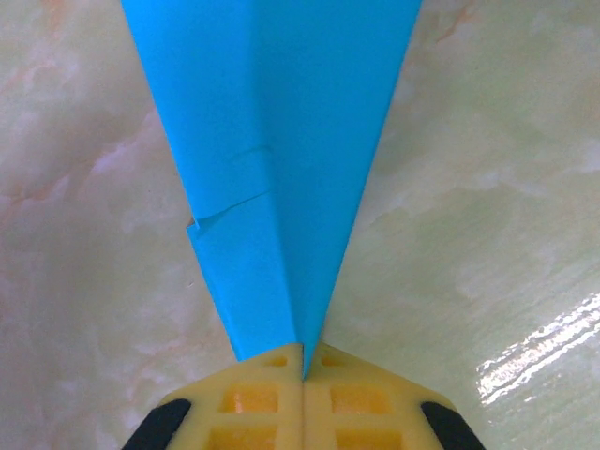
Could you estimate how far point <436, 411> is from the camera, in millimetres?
Somewhere near 61 millimetres.
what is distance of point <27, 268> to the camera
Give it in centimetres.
12.3 centimetres or so.
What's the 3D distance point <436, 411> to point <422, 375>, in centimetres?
Estimated: 3.8 centimetres.
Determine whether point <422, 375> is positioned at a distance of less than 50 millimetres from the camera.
Nope.
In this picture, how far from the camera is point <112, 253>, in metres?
Looks like 0.117 metres.
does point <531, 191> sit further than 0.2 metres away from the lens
Nope.
